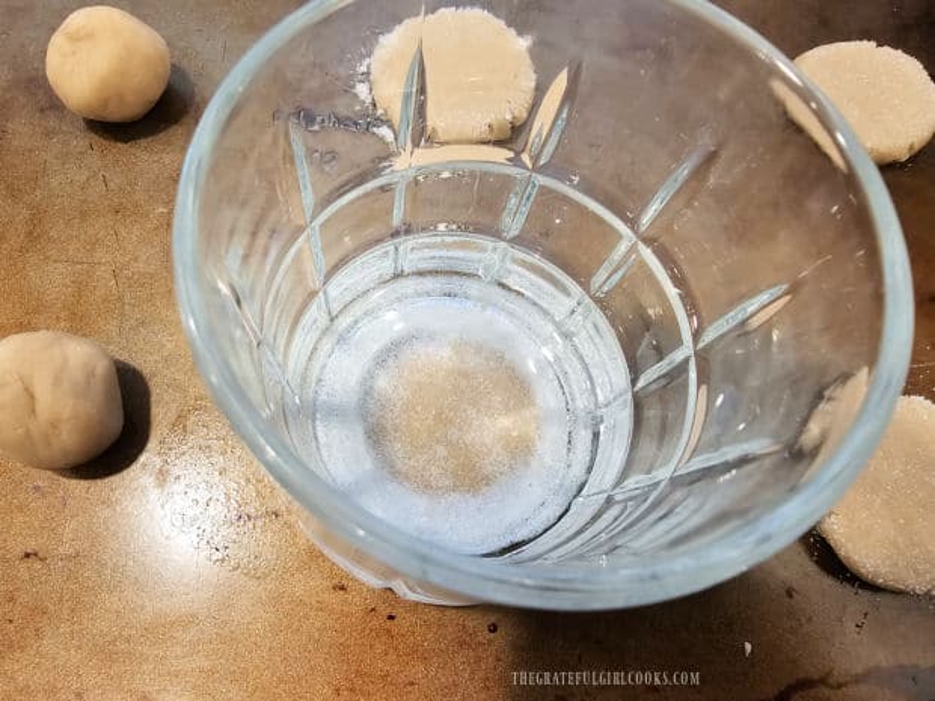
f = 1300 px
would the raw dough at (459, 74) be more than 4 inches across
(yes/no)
no
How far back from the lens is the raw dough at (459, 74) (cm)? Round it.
39
